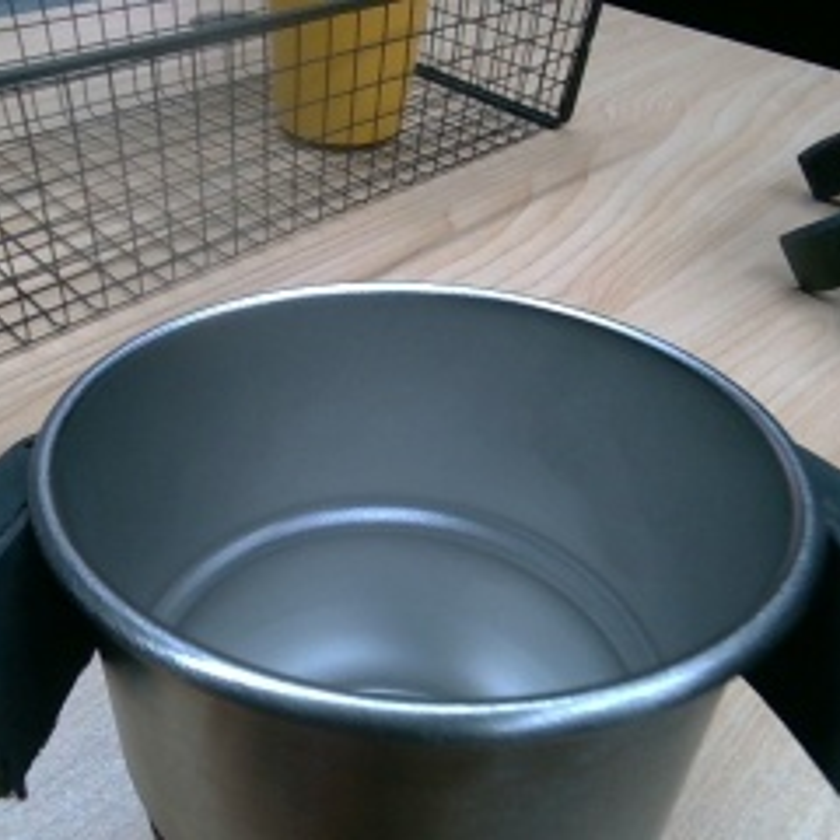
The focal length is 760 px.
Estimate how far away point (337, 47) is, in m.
0.31
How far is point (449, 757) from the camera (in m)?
0.05
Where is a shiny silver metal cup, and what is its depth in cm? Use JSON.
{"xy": [421, 516], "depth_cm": 12.6}
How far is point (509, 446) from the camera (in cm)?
11.3
